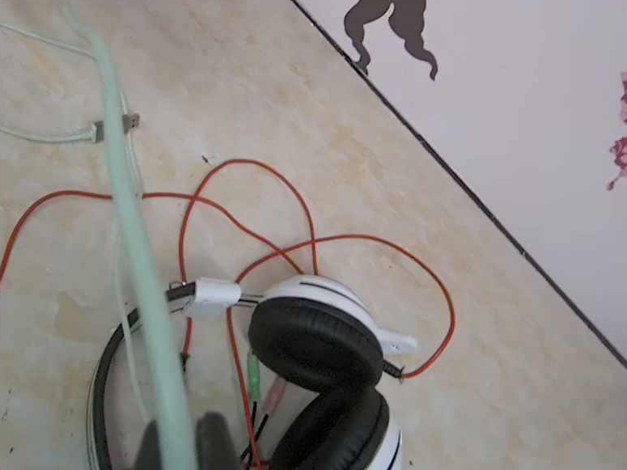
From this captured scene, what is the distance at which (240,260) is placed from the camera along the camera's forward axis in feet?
1.64

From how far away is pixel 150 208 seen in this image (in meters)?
0.46

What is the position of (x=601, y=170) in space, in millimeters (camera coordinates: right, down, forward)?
(332, -82, 750)

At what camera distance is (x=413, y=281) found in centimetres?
63.8

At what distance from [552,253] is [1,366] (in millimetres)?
712

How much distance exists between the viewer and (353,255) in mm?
594

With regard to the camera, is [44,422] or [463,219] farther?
[463,219]

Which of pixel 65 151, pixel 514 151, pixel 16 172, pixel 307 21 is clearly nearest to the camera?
pixel 16 172

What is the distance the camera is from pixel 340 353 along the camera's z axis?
0.42 m

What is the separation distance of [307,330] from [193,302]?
0.08m

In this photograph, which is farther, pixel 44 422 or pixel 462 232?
pixel 462 232

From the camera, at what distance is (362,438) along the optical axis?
1.283 ft

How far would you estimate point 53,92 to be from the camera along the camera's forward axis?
1.406ft

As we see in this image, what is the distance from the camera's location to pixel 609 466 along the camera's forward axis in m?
0.73

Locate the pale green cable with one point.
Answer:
(129, 194)

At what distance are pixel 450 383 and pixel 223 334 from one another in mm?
259

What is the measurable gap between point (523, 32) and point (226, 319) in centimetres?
47.9

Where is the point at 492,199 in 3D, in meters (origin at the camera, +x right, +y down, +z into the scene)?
(0.230, -0.053, 0.819)
